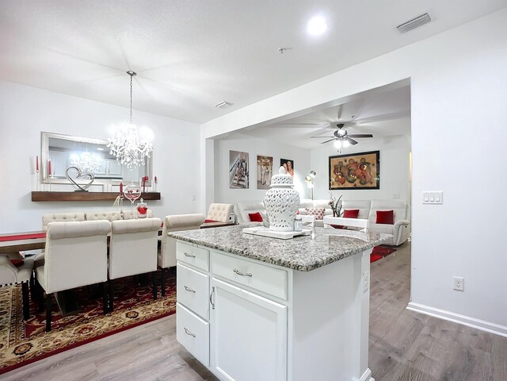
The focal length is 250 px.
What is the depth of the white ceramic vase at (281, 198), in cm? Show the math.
Edges: (284, 167), (270, 229)
Real span ≈ 35.9 cm
Span in the image = √((284 − 270)² + (229 − 167)²) = 64 px
Distance = focal length × real span ÷ span in the image = 250 × 35.9 ÷ 64 = 140.2 cm
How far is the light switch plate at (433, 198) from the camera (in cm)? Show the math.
Edges: (422, 197), (442, 197)
Real span ≈ 18.7 cm
Span in the image = 442 − 422 = 20 px
Distance = focal length × real span ÷ span in the image = 250 × 18.7 ÷ 20 = 233.8 cm
